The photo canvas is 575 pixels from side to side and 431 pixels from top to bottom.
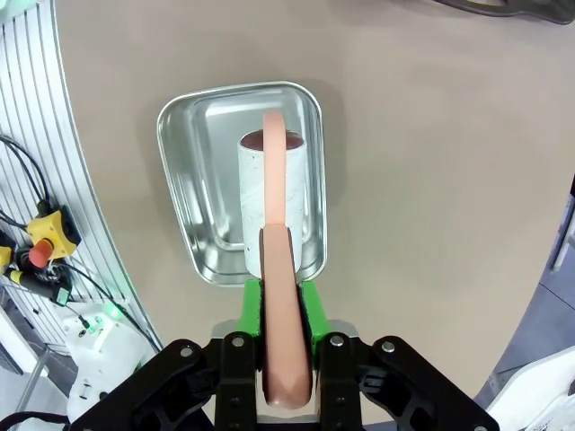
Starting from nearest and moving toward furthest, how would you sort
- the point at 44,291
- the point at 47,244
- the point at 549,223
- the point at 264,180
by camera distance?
1. the point at 264,180
2. the point at 549,223
3. the point at 47,244
4. the point at 44,291

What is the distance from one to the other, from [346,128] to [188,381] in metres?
0.256

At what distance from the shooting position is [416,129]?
290mm

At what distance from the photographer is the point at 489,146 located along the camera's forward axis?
11.66 inches

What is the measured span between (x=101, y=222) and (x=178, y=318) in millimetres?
242

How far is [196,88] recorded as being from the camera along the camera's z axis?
0.883 ft

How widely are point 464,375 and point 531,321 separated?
1.869 m

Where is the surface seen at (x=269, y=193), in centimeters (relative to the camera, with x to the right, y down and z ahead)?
(-1.1, -1.5, 17.7)

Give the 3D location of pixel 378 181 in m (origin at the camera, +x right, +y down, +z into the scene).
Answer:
(0.090, -0.040, 0.318)

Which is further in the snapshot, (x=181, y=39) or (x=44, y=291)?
(x=44, y=291)

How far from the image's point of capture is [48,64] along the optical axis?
0.363 m

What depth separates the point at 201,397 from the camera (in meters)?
0.099

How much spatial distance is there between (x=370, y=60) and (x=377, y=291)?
269mm

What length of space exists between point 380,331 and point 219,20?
0.427 meters

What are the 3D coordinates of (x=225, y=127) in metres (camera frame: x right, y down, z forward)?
(-0.059, -0.086, 0.289)

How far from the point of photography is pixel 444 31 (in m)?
0.241

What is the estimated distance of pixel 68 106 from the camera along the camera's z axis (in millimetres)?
407

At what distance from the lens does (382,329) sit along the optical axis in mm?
430

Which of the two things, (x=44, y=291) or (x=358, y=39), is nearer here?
(x=358, y=39)

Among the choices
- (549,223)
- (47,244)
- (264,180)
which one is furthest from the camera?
(47,244)

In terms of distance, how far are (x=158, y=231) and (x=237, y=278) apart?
110 millimetres

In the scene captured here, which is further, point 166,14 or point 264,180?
point 166,14

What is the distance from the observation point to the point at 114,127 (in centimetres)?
28.3
